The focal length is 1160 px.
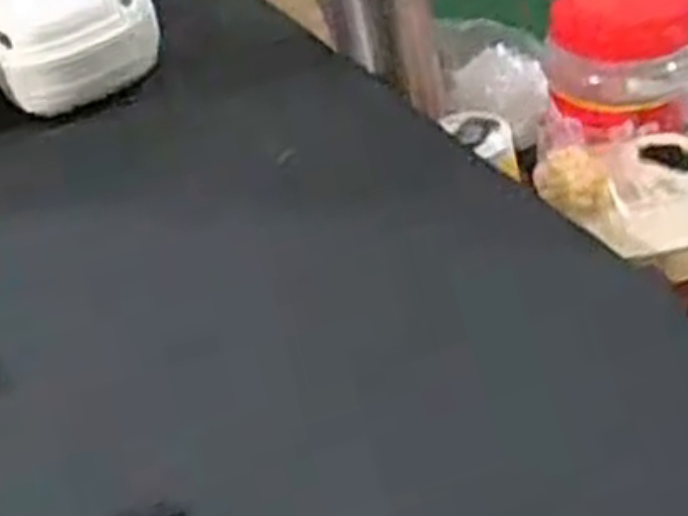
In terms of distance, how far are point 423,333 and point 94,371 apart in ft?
0.502

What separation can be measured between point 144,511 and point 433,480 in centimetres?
12.0

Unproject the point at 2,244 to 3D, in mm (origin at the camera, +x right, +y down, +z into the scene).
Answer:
(-182, -7, 613)

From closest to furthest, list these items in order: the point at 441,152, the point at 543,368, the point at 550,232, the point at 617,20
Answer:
1. the point at 543,368
2. the point at 550,232
3. the point at 441,152
4. the point at 617,20

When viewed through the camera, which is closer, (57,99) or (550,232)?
(550,232)

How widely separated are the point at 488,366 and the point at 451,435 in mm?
40

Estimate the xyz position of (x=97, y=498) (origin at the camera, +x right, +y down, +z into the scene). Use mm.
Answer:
(-101, 99, 472)

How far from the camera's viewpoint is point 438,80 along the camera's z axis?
80.9 cm

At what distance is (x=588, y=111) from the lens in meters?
0.768

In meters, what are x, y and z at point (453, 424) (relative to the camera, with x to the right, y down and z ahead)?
(0.047, 0.071, 0.500)

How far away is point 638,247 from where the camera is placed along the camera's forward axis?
2.182 feet

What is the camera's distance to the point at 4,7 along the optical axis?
712mm

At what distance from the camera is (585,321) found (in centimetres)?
53.5

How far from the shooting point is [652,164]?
0.730 metres

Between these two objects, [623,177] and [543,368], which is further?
[623,177]

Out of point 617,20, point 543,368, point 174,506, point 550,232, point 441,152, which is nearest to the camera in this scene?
point 174,506

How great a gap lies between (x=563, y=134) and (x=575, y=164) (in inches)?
3.69

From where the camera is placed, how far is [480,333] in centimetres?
53.4

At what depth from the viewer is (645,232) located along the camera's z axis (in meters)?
0.672

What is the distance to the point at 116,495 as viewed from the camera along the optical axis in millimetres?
473

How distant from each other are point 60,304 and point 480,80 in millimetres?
401

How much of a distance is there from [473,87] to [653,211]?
0.708ft
